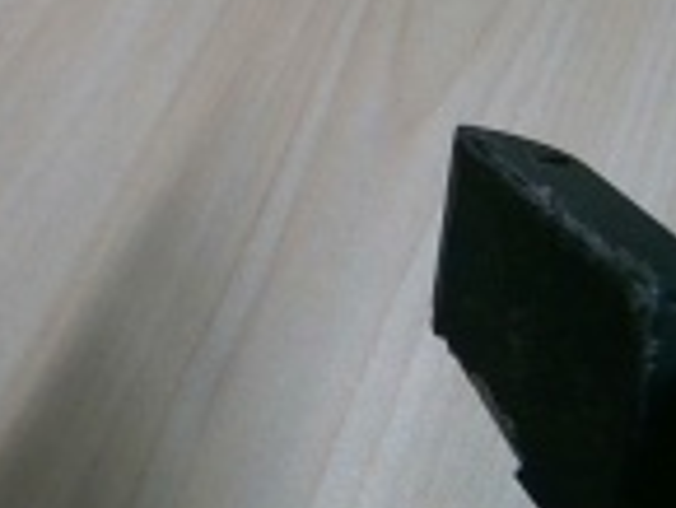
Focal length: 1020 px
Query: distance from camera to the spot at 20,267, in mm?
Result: That's 146 millimeters.
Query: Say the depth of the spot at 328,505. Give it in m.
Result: It's roughly 0.152 meters from the lens.
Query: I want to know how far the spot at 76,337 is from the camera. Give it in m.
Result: Maybe 0.146 meters.
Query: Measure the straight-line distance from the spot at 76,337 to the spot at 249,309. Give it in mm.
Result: Close to 27 millimeters.
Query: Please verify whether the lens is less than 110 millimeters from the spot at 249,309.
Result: no
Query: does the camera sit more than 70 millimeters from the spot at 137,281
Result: yes
